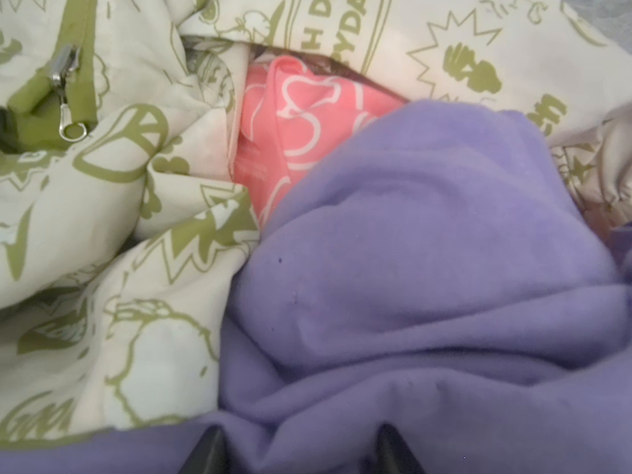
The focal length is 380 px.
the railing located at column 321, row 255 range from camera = Can't see any railing
the lilac cloth located at column 445, row 262 depth estimate = 4 inches
